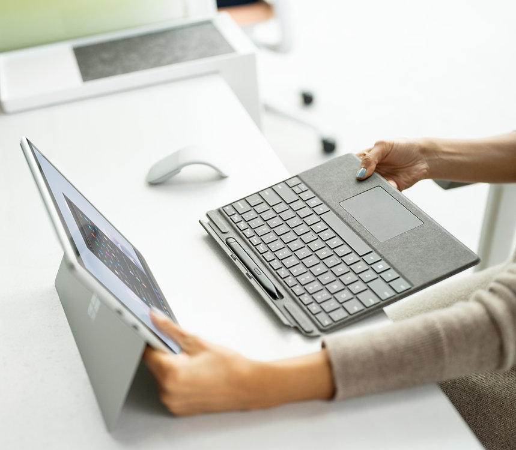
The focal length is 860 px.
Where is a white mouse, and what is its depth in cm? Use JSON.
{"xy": [182, 161], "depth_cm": 130.5}
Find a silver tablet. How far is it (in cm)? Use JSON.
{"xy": [100, 252], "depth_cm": 100.2}
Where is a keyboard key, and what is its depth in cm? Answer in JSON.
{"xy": [346, 233], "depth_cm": 114.2}
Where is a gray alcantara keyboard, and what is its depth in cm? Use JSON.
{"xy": [314, 254], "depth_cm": 112.1}
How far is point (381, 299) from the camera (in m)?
1.043
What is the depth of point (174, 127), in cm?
150.0
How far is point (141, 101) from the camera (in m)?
1.615
